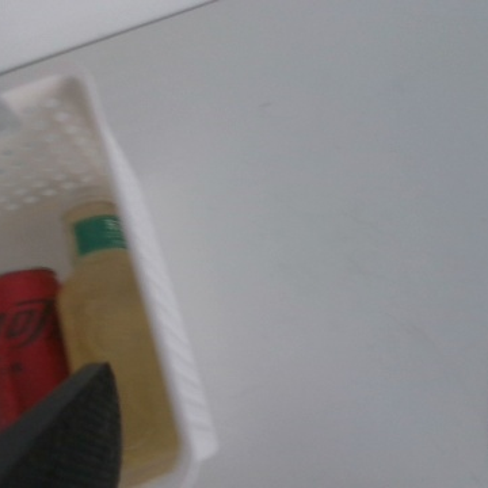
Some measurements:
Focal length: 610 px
**In the camera's view, which way, left or right, should the yellowish tea bottle at x=109, y=338 be pushed to move it toward the gripper?**
Right

**Are both of these false from the camera's view: 'the yellowish tea bottle at x=109, y=338 is left of the gripper' and 'the gripper is right of the yellowish tea bottle at x=109, y=338'?**
No

